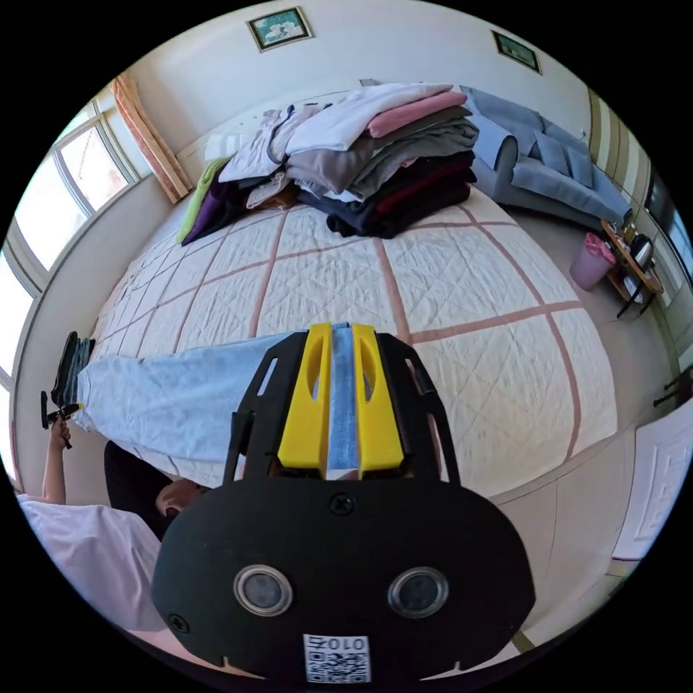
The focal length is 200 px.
Q1. Out of the point at (489,243) and the point at (253,246), which one is the farther away?
A1. the point at (253,246)

Q2. I want the depth gap: how far behind the point at (507,461) is the point at (514,254)? Give it in cm.
A2. about 9.5 cm

Q3. What's the depth of the point at (359,179) in this frame? Give it in cm.
A3. about 23.3 cm

Q4. what depth is the point at (232,268) at
Give it in cm.
A4. about 37.4 cm

Q5. How much distance lies between the point at (359,179) and the point at (294,213), point to point? Give it in cm.
A5. about 26.6 cm

